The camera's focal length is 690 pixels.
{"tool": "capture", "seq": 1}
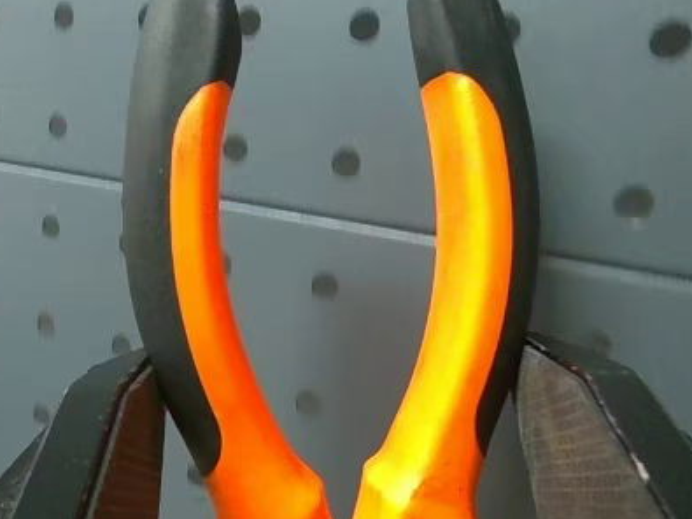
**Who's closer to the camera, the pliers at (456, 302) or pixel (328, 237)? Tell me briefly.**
The pliers at (456, 302) is nearer the lens.

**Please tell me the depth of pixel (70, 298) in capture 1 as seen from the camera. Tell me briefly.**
Roughly 16.4cm.

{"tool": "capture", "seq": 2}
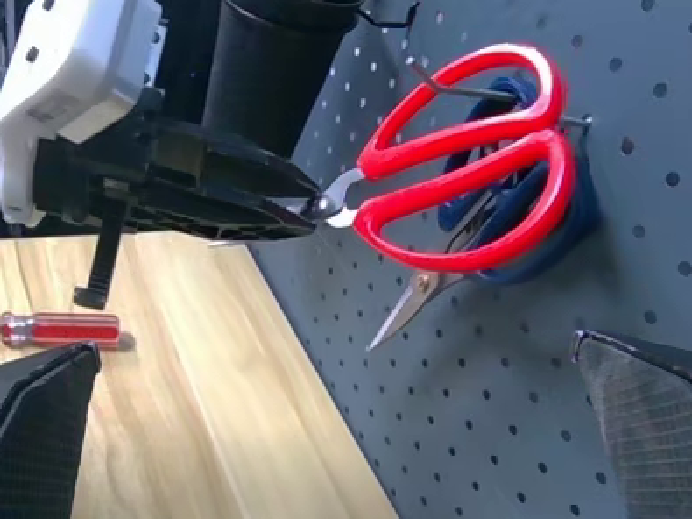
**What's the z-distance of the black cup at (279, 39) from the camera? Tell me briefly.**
36.1cm, roughly.

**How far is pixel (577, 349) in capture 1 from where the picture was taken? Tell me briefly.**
It's roughly 9.2cm from the lens.

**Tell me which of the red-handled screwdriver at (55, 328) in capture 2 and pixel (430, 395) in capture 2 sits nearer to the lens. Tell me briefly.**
Pixel (430, 395) in capture 2 is closer.

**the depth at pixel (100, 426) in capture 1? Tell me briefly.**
Estimated at 7.2cm.

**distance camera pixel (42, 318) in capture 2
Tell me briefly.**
Depth: 47.2cm.

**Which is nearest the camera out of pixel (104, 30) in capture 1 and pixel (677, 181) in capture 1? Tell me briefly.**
Pixel (677, 181) in capture 1.

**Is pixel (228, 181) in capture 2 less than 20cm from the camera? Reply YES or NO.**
NO

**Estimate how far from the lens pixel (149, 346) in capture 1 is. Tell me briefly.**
Around 8.4cm.

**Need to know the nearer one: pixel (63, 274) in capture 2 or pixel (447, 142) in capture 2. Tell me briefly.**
Pixel (447, 142) in capture 2 is closer.

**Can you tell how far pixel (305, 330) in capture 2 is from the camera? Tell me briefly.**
I'd estimate 53.5cm.

